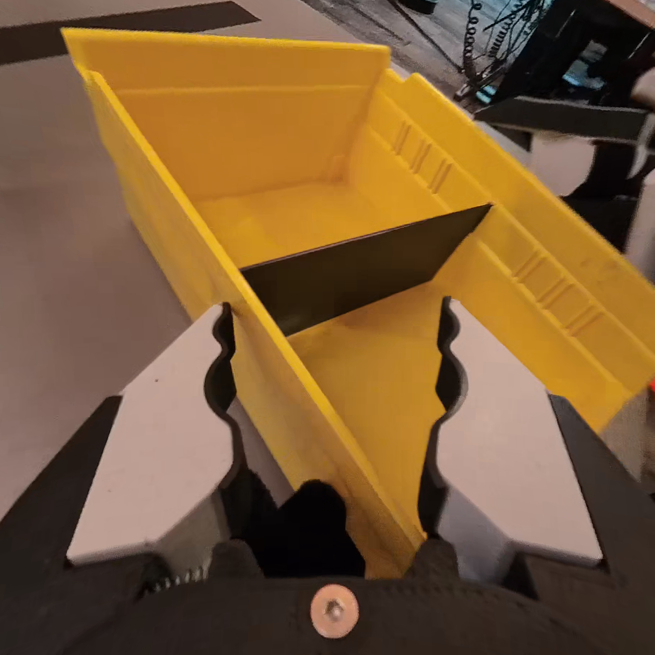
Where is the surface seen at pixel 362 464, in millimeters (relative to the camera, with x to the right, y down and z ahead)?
(10, 39, 109)

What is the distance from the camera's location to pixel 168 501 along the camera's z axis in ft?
0.217

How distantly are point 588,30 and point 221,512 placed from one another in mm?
1851

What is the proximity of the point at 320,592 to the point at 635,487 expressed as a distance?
0.190 feet

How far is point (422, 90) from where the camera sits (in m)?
0.275

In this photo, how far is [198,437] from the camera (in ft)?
0.257

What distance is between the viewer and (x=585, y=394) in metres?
0.242

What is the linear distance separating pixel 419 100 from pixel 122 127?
0.203 meters

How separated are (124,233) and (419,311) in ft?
0.678

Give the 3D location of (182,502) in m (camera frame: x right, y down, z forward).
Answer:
(-0.025, 0.030, 0.066)

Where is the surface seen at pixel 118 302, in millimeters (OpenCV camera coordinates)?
(-123, -14, 232)

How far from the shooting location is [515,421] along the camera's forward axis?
8.0cm

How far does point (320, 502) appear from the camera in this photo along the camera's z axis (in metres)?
0.139

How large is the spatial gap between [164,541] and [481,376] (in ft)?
0.243

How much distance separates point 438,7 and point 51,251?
13.369ft

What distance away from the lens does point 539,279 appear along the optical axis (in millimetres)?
246

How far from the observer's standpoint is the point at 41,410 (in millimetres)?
190

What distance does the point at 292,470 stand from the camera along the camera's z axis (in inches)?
6.55
